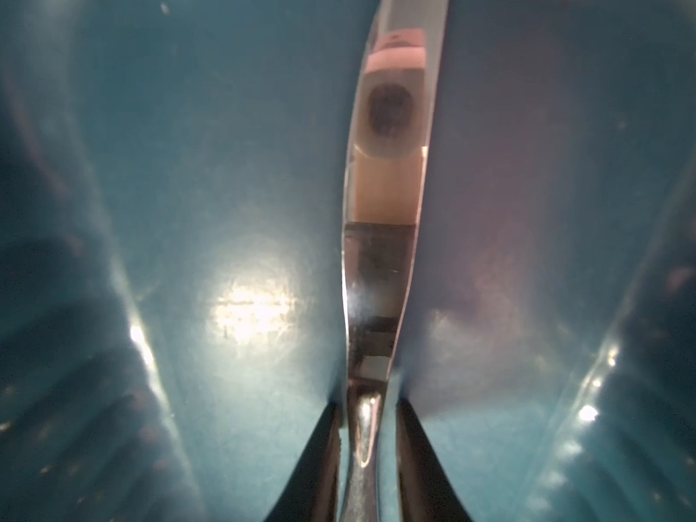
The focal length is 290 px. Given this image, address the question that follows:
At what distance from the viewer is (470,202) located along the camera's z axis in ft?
0.209

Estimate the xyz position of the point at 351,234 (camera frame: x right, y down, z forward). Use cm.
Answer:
(0.1, -0.6, 6.9)

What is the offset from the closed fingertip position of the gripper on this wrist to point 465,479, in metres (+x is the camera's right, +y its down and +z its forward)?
(0.038, 0.027, 0.011)

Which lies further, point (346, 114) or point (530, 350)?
point (530, 350)

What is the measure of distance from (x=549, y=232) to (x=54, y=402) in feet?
0.397

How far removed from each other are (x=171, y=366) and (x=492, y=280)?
95 millimetres

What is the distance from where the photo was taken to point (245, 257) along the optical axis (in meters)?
0.074

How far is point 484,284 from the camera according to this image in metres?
0.072

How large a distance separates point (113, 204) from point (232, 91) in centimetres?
3.7

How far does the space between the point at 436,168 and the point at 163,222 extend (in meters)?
0.063

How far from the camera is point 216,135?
62 mm

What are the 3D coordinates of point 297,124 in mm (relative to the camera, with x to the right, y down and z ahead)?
(-10, -26, 60)

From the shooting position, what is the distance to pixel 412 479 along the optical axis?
0.217 ft

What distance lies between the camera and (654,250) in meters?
0.062

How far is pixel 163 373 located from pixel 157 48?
82 mm

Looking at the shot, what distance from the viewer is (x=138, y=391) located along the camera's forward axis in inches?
3.70

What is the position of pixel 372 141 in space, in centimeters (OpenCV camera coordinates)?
(0.5, -2.3, 6.0)

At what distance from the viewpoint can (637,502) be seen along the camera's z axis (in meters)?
0.074

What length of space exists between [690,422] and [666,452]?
1.1 centimetres

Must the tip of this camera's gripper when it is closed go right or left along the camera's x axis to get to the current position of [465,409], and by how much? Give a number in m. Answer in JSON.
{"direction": "right", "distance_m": 0.032}

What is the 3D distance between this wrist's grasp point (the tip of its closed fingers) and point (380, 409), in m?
0.009

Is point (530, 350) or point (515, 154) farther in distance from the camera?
point (530, 350)

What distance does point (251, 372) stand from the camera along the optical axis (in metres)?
0.091

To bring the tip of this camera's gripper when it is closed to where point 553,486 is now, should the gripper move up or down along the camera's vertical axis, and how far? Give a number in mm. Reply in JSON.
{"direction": "down", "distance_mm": 25}
